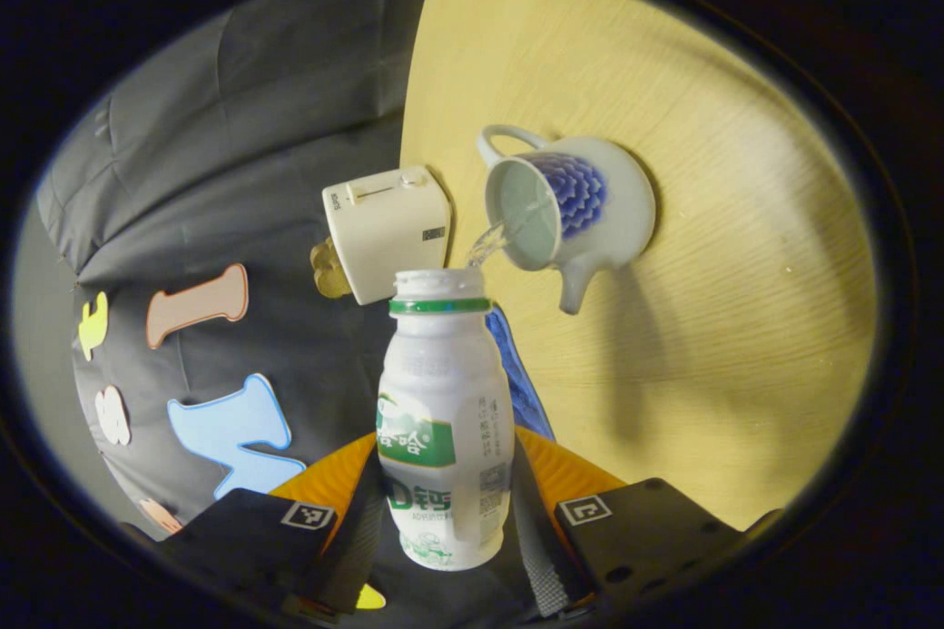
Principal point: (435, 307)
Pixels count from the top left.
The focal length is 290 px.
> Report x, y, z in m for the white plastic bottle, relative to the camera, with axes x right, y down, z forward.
0.000, 0.035, 0.091
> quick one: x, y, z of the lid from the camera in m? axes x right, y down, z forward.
-0.001, -0.007, 0.098
